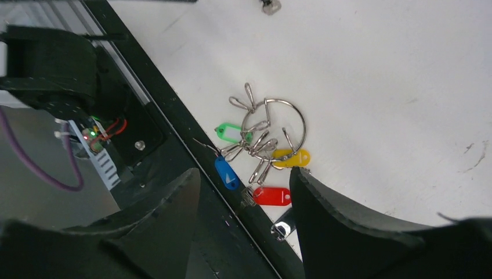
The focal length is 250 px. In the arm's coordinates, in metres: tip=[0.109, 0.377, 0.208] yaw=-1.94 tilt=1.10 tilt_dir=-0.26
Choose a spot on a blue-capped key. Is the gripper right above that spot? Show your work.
Blue-capped key: pixel (230, 177)
Where the gripper would land: (275, 183)
Error right in the image ≈ -0.060 m
Error up in the image ≈ 0.009 m
Image right, in the arm's axes = (cos(yaw), sin(yaw)) = (cos(-1.94), sin(-1.94)) = (-0.361, -0.933)
Image up, in the arm's axes = (-sin(yaw), cos(yaw)) = (0.933, -0.361)
Move = error right * image right + error up * image up = -0.060 * (-0.361, -0.933) + 0.009 * (0.933, -0.361) = (0.030, 0.053) m
Goal = tip + move = (0.109, 0.377) + (0.030, 0.053) = (0.139, 0.430) m
Distance to move = sqrt(0.030^2 + 0.053^2) = 0.061 m
Lined up (within 0.02 m)? 0.061 >= 0.02, so no
